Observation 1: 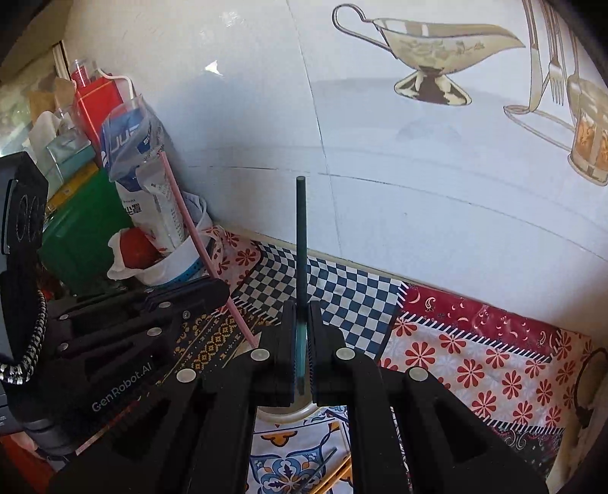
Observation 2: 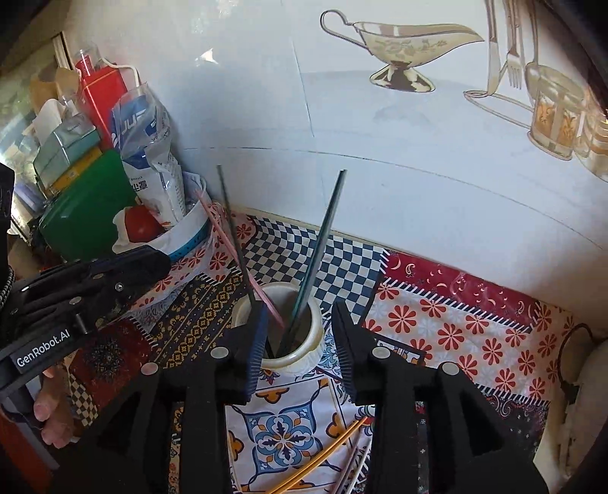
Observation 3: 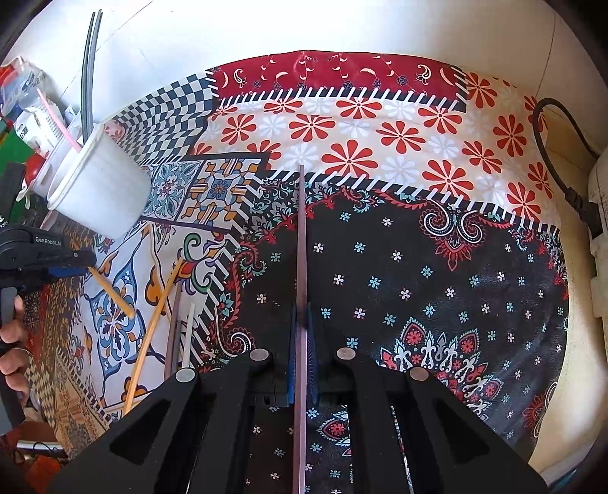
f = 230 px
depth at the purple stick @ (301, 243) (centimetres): 14
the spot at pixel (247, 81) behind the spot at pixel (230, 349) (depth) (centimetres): 7
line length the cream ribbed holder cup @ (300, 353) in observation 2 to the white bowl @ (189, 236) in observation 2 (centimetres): 29
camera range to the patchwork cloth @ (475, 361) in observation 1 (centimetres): 20
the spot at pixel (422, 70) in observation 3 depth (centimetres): 13
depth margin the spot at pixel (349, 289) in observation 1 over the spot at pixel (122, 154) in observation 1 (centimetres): 10
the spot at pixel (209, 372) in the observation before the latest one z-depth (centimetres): 7
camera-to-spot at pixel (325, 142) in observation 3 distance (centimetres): 17
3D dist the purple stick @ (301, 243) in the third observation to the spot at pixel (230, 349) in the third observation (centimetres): 8
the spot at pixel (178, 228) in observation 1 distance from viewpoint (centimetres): 32
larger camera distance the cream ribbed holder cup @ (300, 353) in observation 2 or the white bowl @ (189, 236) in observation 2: white bowl
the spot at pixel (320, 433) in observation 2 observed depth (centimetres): 21
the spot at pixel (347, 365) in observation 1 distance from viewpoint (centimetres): 7
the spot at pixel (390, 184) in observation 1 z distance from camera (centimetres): 19
